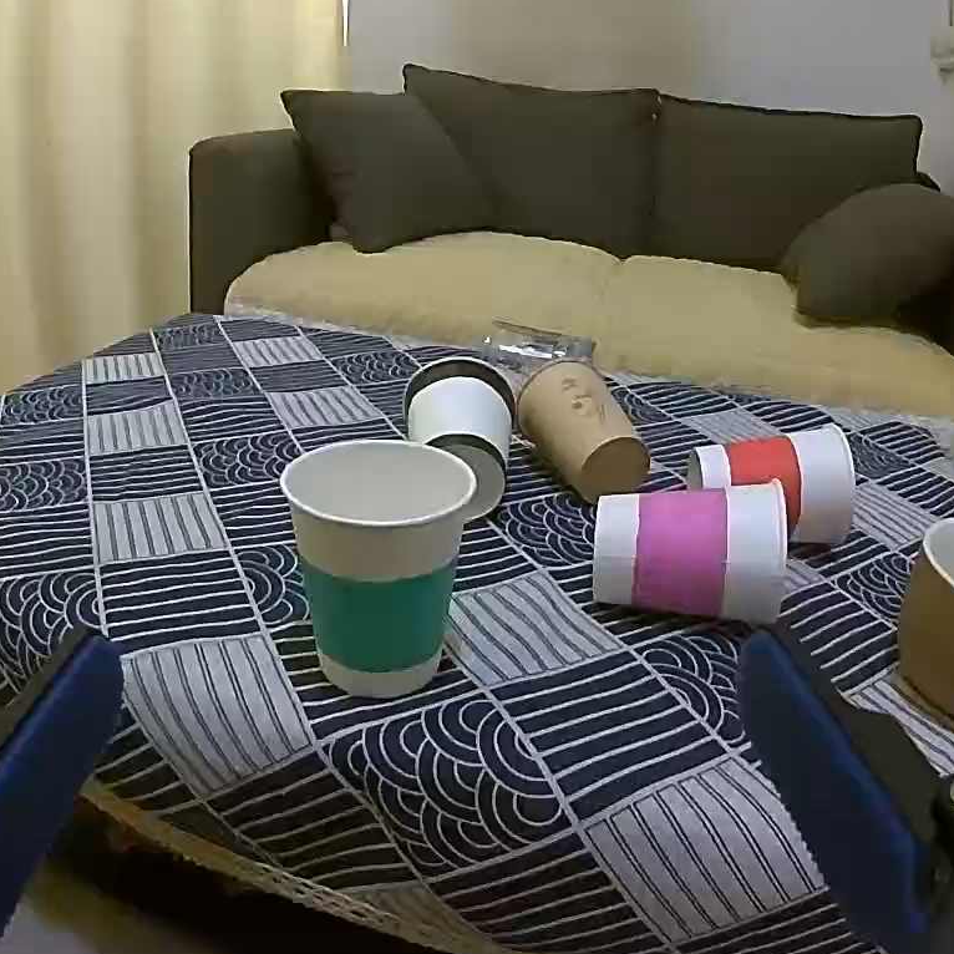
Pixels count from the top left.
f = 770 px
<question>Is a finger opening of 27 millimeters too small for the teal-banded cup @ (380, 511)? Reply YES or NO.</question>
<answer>YES</answer>
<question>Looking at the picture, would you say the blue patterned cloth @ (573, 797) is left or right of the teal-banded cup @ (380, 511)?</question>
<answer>right</answer>
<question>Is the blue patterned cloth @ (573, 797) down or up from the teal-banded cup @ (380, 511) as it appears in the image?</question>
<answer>down</answer>
